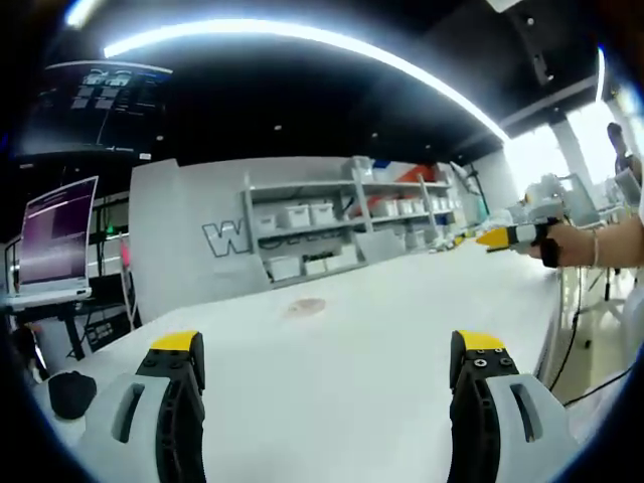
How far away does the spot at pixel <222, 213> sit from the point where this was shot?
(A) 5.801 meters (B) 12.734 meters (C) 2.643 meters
C
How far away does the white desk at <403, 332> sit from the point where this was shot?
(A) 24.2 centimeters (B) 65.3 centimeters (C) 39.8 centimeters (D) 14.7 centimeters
A
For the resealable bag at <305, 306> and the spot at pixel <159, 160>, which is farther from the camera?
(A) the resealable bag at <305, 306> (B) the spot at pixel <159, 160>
B
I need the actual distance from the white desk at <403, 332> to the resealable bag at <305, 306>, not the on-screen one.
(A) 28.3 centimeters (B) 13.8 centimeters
A
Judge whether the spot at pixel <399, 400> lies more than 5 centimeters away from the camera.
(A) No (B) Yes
B
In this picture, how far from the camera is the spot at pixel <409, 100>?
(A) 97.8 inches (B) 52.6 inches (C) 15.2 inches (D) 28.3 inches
A
